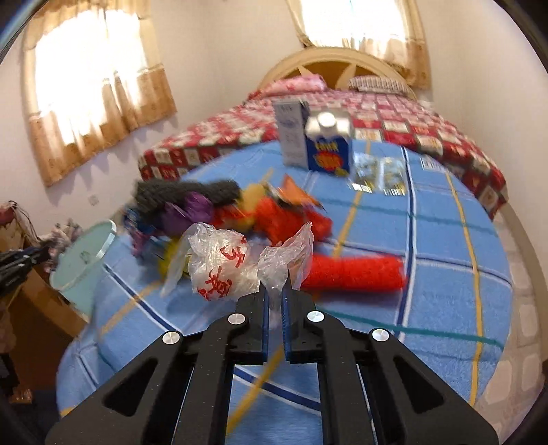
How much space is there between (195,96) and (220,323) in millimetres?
2794

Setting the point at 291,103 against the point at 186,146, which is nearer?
the point at 291,103

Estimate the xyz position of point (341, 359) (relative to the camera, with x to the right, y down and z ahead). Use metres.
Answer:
(0.021, 0.040, 0.051)

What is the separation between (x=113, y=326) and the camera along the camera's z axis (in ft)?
0.51

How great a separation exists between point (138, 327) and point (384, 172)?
403 millimetres

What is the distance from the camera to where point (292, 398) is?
4.06 inches

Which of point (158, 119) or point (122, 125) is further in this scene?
point (158, 119)

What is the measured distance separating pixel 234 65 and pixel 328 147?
2836 mm

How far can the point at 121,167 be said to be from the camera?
1553 mm

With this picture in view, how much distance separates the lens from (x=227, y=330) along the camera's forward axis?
2.65 inches

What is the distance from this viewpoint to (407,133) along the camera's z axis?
0.49 meters

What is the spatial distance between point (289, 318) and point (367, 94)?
6.623 feet

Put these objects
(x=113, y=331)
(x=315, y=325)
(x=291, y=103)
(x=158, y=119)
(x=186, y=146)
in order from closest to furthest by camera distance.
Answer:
(x=315, y=325), (x=113, y=331), (x=291, y=103), (x=186, y=146), (x=158, y=119)

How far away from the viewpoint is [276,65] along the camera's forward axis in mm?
2048

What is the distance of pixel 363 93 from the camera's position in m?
1.53

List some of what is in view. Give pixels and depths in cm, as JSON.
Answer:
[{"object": "blanket", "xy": [445, 274], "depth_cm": 14.8}, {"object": "red fuzzy roll", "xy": [356, 274], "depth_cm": 15.5}]

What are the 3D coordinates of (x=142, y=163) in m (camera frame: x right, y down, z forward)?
(-0.742, -0.356, 1.027)

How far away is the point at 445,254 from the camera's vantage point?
6.48 inches
